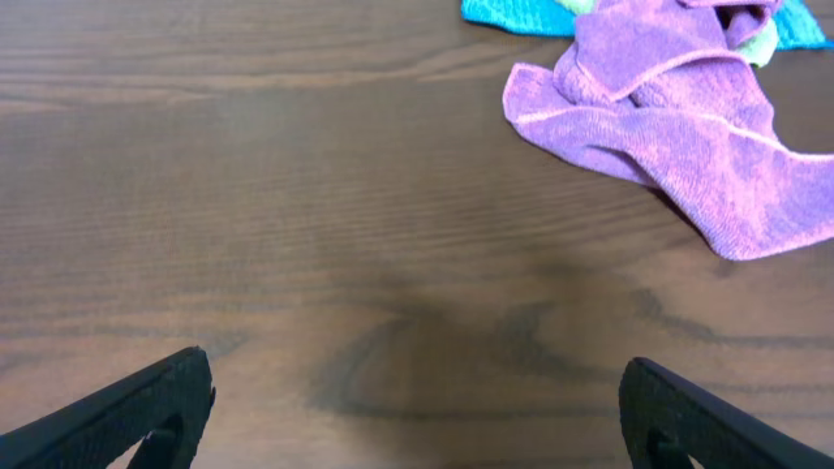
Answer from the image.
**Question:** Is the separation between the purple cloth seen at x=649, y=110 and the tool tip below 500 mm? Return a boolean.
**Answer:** true

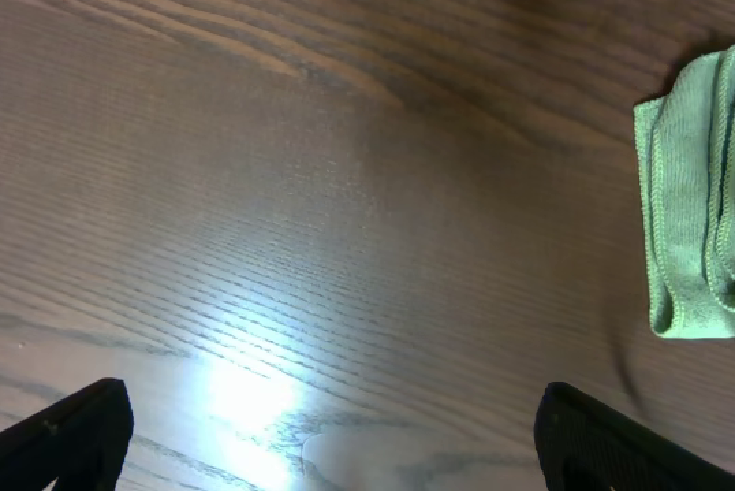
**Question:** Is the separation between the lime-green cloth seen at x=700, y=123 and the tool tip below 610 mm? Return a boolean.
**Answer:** true

